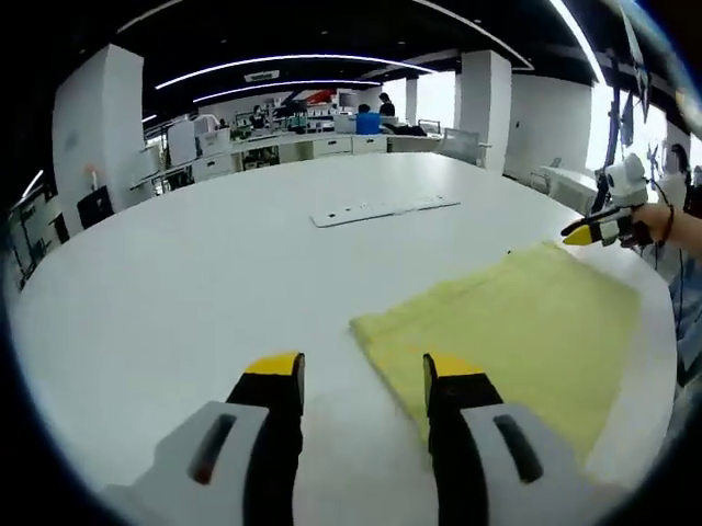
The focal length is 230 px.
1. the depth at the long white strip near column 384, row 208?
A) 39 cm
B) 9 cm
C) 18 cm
A
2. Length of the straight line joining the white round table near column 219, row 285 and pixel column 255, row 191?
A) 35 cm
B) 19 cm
A
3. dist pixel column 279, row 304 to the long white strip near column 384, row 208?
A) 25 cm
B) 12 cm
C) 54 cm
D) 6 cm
A
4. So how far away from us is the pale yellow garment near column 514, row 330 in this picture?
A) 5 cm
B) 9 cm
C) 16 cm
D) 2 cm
C
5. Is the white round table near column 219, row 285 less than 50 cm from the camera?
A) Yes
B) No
A
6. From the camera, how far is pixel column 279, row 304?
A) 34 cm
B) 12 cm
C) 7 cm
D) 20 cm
D
